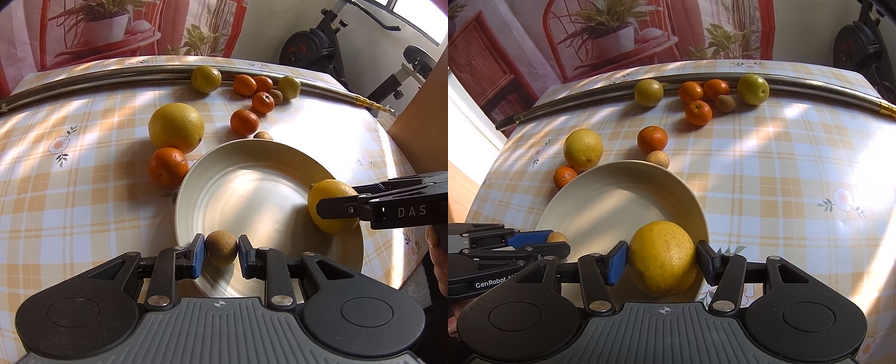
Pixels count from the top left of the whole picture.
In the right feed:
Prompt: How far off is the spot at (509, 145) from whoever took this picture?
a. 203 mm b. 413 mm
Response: b.

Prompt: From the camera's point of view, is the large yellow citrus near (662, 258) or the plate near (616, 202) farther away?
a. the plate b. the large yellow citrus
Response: a.

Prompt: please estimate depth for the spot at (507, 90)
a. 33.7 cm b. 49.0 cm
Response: b.

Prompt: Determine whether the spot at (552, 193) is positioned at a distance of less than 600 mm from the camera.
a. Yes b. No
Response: a.

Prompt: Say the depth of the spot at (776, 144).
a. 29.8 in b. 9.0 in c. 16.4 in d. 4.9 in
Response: b.

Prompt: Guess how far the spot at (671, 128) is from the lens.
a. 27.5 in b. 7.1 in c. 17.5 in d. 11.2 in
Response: d.

